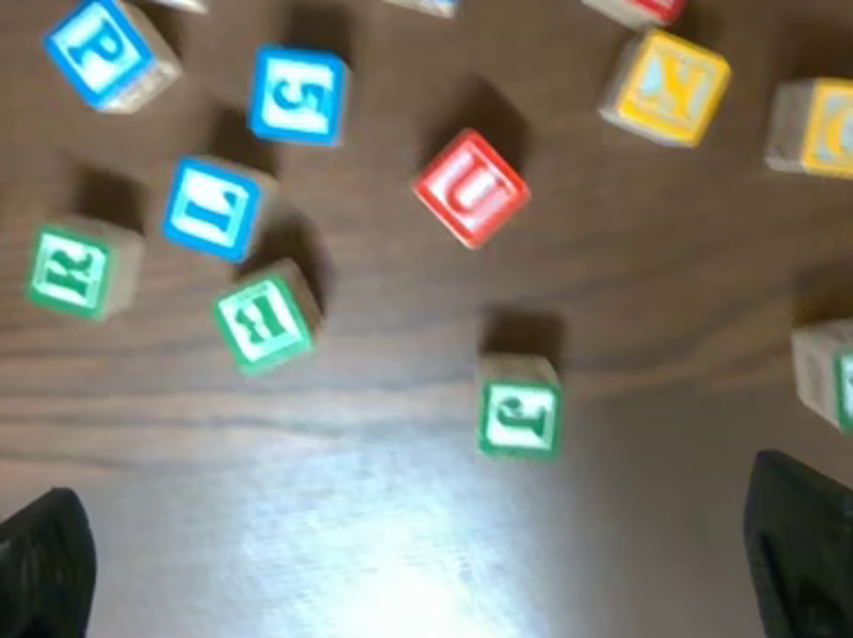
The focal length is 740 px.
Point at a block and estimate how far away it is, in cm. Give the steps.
Location: (835, 115)
Edge pixels: (830, 176), (841, 81)
Span in the image = √((841 − 830)² + (176 − 81)²) = 96 px
Actual span ≈ 3.2 cm
Distance = focal length × actual span ÷ span in the image = 740 × 3.2 ÷ 96 = 24.7 cm
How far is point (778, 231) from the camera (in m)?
0.289
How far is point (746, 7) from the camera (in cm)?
27.7
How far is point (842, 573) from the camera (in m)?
0.067
